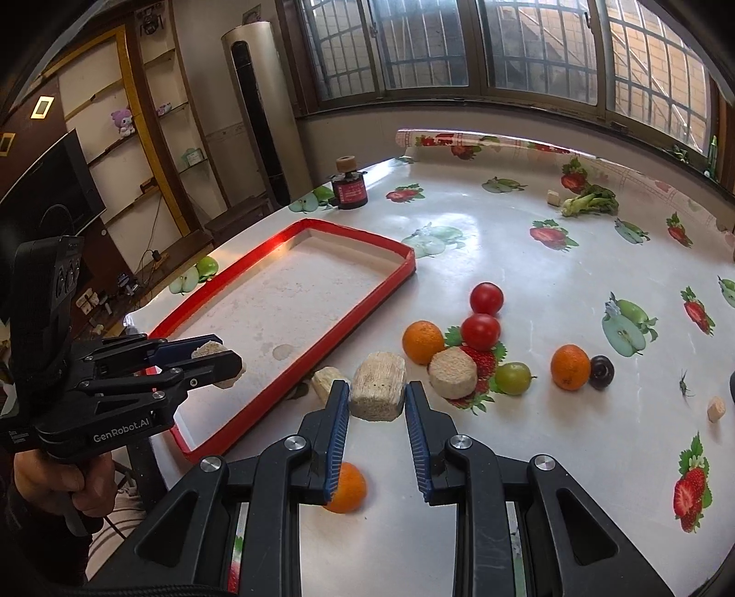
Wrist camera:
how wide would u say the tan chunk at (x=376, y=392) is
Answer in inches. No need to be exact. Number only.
1
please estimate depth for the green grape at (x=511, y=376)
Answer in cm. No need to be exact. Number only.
19
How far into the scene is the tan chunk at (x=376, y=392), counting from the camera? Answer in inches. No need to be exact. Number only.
4
